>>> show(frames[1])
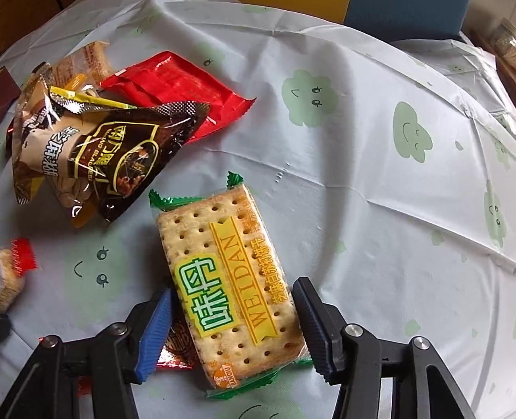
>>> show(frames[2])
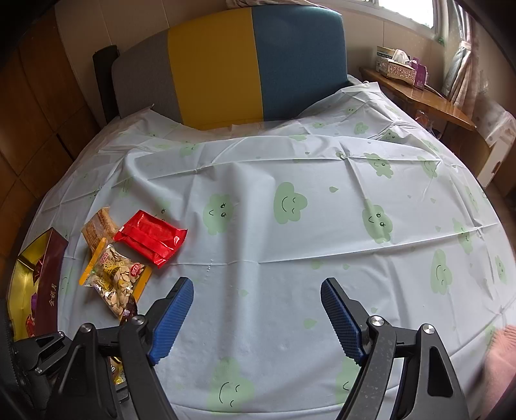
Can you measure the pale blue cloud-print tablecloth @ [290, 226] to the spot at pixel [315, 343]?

136 millimeters

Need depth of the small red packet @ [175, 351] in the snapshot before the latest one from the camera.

98 millimeters

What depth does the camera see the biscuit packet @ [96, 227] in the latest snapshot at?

238 millimeters

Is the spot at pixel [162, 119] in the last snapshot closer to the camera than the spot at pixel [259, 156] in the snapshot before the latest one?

no

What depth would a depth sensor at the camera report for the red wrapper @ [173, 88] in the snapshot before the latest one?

144 millimeters

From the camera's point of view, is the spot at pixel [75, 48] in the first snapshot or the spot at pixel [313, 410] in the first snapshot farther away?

the spot at pixel [75, 48] in the first snapshot

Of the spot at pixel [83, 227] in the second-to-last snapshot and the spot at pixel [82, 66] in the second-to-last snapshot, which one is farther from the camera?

the spot at pixel [82, 66] in the second-to-last snapshot

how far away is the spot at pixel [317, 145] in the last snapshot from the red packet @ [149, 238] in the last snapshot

303 millimeters

